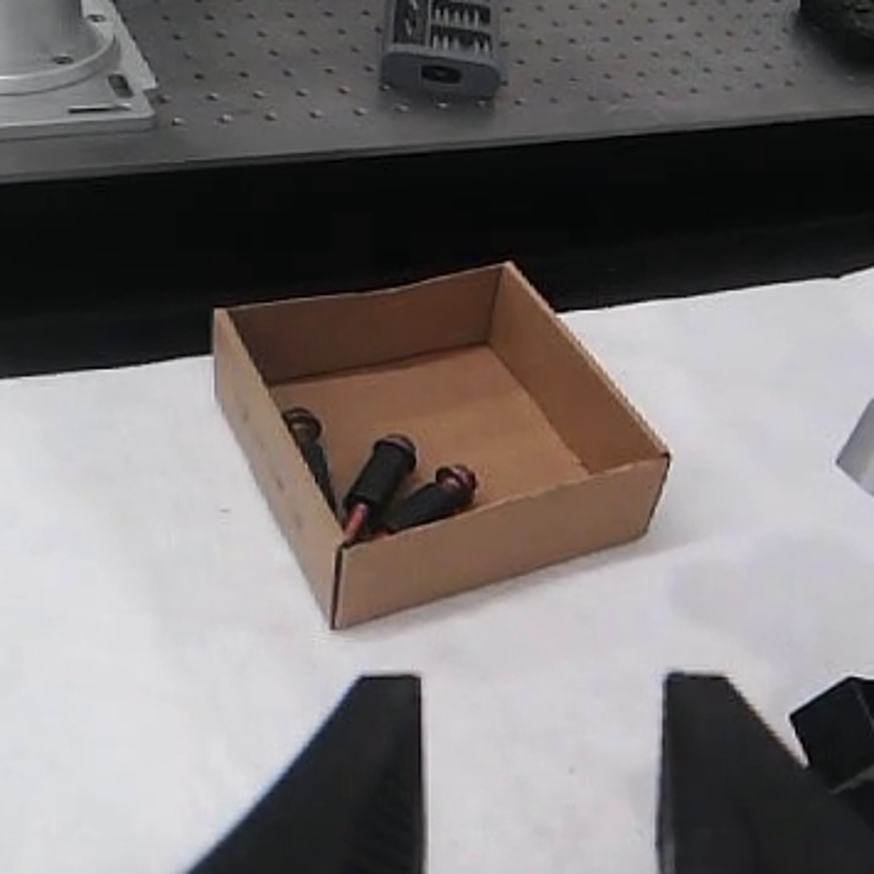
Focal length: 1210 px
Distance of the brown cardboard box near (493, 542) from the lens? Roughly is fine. Looks like 48 cm.
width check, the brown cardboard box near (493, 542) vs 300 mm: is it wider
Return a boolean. false
